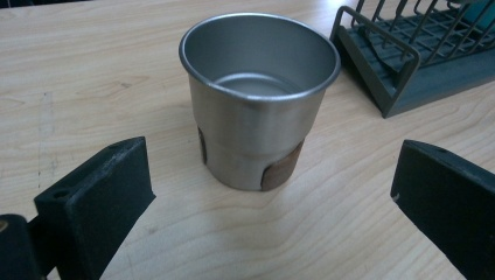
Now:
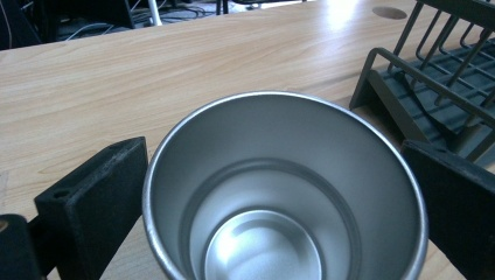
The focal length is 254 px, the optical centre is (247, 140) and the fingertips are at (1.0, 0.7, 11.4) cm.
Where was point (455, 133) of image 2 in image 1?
[397, 72]
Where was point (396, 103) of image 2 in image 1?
[357, 51]
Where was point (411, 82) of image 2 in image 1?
[368, 34]
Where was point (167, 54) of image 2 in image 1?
[174, 16]
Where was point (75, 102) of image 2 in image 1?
[98, 47]
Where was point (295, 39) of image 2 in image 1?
[289, 8]
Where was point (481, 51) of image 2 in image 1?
[428, 17]
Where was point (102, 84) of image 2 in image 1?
[119, 36]
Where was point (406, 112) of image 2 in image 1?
[364, 58]
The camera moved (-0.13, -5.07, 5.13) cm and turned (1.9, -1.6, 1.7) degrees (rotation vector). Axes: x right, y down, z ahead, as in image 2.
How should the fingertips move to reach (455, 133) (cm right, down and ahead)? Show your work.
Same point in image 1: (397, 72)
Lens distortion: small
Corrected for the turn = (397, 72) rotated by (-1.9, 1.6, -1.7) degrees = (403, 75)
Parallax in y = 75 - 133 = -58 px
Pixels from centre = 75 - 140 = -65 px
Depth = (focal length * move down - pixels from centre * move ahead) / parallax = (254 * (-5.07) - (-65) * 5.13) / (-58) = (-1287.78 - (-333.45)) / (-58) = -954.33 / (-58) = 16.5 cm
Right of the camera: about 13.7 cm
Down from the camera: about -0.4 cm
Offset = (right, down, depth) - fingertips = (13.7, -0.4, 16.5) - (1.0, 0.7, 11.4) = (12.7, -1.1, 5.1) cm
Between the fingers? no
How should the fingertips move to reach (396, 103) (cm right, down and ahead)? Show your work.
Same point in image 1: (357, 51)
Lens distortion: small
Corrected for the turn = (357, 51) rotated by (-1.9, 1.6, -1.7) degrees = (362, 56)
Parallax in y = 56 - 103 = -47 px
Pixels from centre = 56 - 140 = -84 px
Depth = (focal length * move down - pixels from centre * move ahead) / parallax = (254 * (-5.07) - (-84) * 5.13) / (-47) = (-1287.78 - (-430.92)) / (-47) = -856.86 / (-47) = 18.2 cm
Right of the camera = (x - centre x) * depth / focal length = (396 - 247) * 18.2 / 254 = 10.7 cm
Down from the camera = (y - centre y) * depth / focal length = (103 - 140) * 18.2 / 254 = -2.7 cm
Offset = (right, down, depth) - fingertips = (10.7, -2.7, 18.2) - (1.0, 0.7, 11.4) = (9.7, -3.4, 6.8) cm
Between the fingers? no
